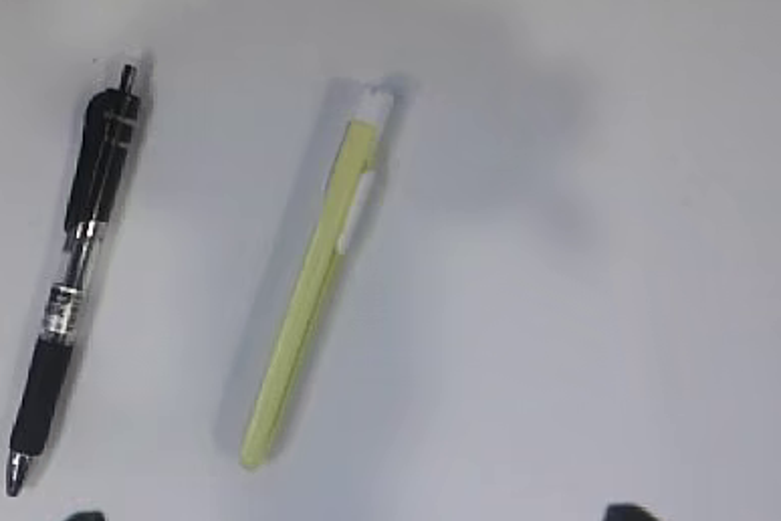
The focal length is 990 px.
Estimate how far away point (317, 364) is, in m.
0.325
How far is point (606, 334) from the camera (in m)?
0.313
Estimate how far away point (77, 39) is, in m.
0.331
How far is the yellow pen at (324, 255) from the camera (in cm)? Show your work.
Physical size ≈ 12.7 cm
Opposite edges: (247, 467), (385, 90)
Size in pixels = sqrt((385 - 247)^2 + (467 - 90)^2) = 401 px
Depth = focal length * physical size / size in pixels = 990 * 12.7 / 401 = 31.4 cm
